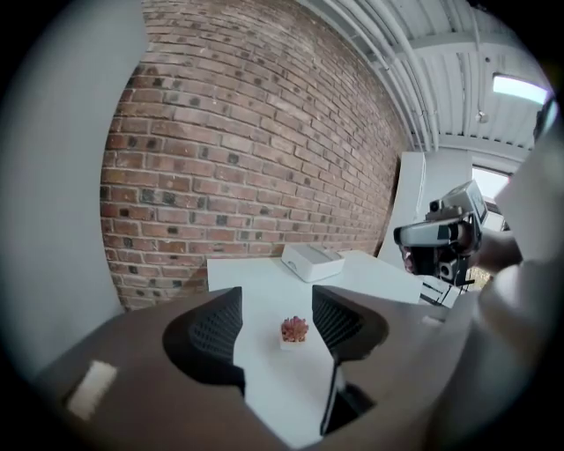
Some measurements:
Checking: how far is pixel x=231, y=179 from my camera right now?
[A] 93.1 cm
[B] 185.5 cm
[C] 46.7 cm
[D] 23.4 cm
[C] 46.7 cm
Calculate the distance from pixel x=257, y=210 to pixel x=165, y=280.
[A] 49.8 cm
[B] 32.7 cm
[C] 21.5 cm
[D] 14.1 cm
[A] 49.8 cm
What's the camera depth reading for pixel x=226, y=266?
[A] 227.1 cm
[B] 48.8 cm
[C] 105.3 cm
[B] 48.8 cm
Pixel x=317, y=335 or pixel x=165, y=280: which one is farther away from the camera?
[A] pixel x=317, y=335
[B] pixel x=165, y=280
[B] pixel x=165, y=280
Please verify whether the lens is less than 130 cm from pixel x=257, y=210.
[A] No
[B] Yes
[B] Yes
Which is farther out, pixel x=209, y=288 or pixel x=340, y=120?
[A] pixel x=340, y=120
[B] pixel x=209, y=288
[A] pixel x=340, y=120
From pixel x=231, y=179, how far is pixel x=226, y=266?
[A] 65.7 cm
[B] 33.7 cm
[B] 33.7 cm
Estimate the real-world distance between pixel x=209, y=288 and pixel x=340, y=120.
[A] 104.7 cm
[B] 173.8 cm
[A] 104.7 cm
